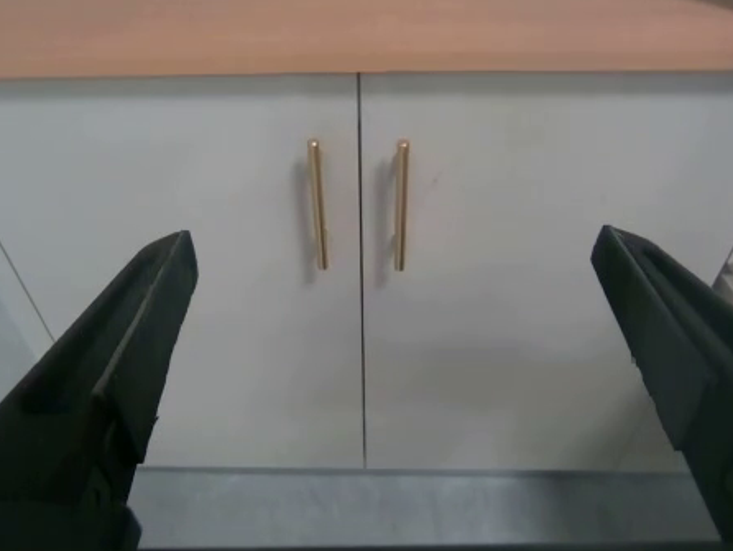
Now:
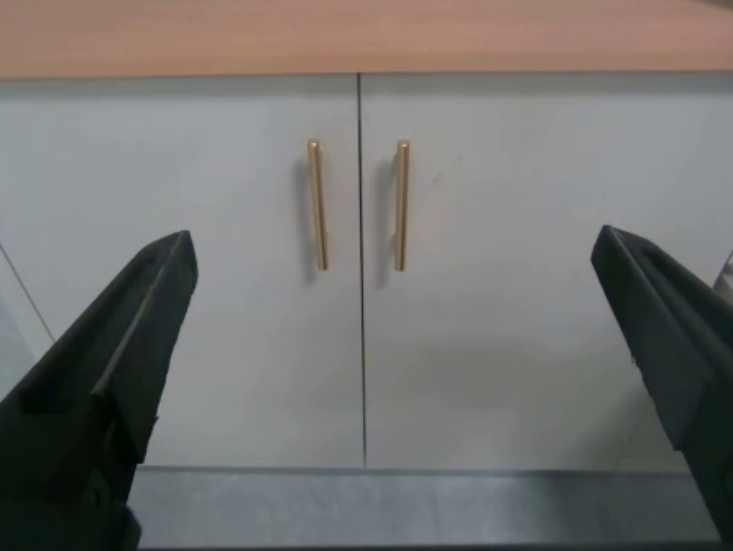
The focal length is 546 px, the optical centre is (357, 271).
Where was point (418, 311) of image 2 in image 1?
[418, 311]
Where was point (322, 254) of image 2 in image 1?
[322, 254]
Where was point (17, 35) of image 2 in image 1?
[17, 35]
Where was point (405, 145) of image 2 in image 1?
[404, 145]
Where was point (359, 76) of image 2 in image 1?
[358, 75]
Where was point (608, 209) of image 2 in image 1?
[606, 210]
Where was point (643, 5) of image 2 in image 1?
[642, 6]
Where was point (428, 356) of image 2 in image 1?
[427, 356]
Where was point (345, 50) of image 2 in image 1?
[345, 50]
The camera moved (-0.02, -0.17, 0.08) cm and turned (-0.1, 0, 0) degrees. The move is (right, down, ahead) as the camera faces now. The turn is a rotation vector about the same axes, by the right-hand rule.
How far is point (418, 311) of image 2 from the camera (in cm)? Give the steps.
In image 1: (418, 311)
Lens distortion: small
With the camera's turn undone = (418, 311) rotated by (0.1, 0, 0) degrees = (418, 310)
Disparity in y = 310 - 311 = -1 px, too small to triangulate
Depth ≈ 66.7 cm
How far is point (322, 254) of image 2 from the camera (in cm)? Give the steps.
In image 1: (322, 254)
Lens distortion: small
With the camera's turn undone = (322, 254) rotated by (0.1, 0, 0) degrees = (322, 253)
Disparity in y = 253 - 254 = -1 px, too small to triangulate
Depth ≈ 56.7 cm
